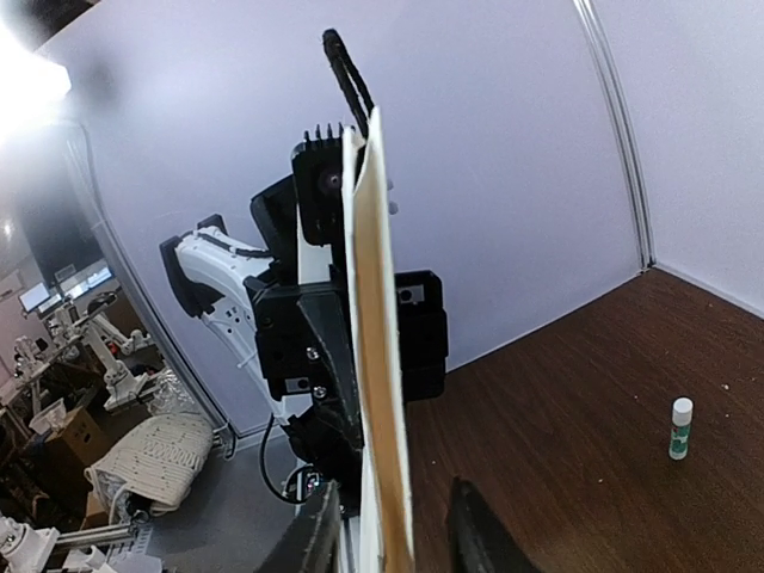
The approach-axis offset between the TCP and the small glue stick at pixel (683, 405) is 21.0 centimetres.
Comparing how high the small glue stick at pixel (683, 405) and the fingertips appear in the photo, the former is higher.
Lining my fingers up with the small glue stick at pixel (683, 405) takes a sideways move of 32.9 centimetres to the right.
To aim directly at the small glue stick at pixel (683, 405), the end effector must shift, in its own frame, down.
